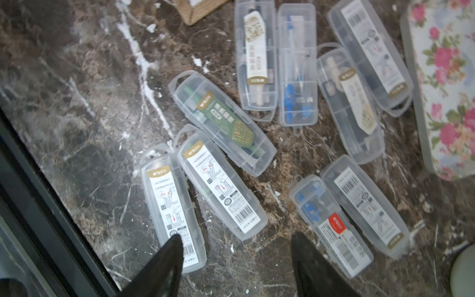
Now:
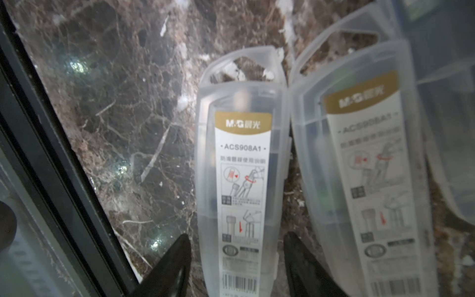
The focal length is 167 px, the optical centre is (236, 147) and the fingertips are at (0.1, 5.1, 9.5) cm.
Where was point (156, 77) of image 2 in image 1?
[120, 166]
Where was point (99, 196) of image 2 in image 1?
[94, 246]
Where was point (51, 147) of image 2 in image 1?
[59, 226]
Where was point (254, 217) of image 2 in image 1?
[178, 209]
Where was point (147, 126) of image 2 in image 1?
[119, 191]
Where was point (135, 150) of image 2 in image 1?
[114, 207]
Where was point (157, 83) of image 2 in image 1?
[121, 169]
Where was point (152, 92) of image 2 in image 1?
[119, 174]
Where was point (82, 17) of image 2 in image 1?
[79, 153]
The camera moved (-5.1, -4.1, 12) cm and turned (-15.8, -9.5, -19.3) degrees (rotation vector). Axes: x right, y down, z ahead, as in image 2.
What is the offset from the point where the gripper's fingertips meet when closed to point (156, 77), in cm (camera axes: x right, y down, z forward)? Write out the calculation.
Same point in image 1: (120, 166)
Lens distortion: small, but non-square pixels can throw off triangulation
Depth by eye ≈ 9.1 cm
Right of the camera ≈ -4.4 cm
Down from the camera ≈ -3.6 cm
Offset = (right, down, depth) - fingertips = (-4.4, -3.6, 9.1) - (0.1, 5.1, 9.5) = (-4.5, -8.7, -0.4) cm
If I closed now, would that point be between the fingertips? no
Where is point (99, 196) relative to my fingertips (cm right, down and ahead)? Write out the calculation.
Same point in image 1: (94, 246)
Lens distortion: small, but non-square pixels can throw off triangulation
Depth by eye ≈ 12.5 cm
Right of the camera ≈ -10.3 cm
Down from the camera ≈ 3.4 cm
Offset = (right, down, depth) - fingertips = (-10.3, 3.4, 12.5) - (0.1, 5.1, 9.5) = (-10.4, -1.7, 3.0) cm
If I closed now, would that point be between the fingertips? no
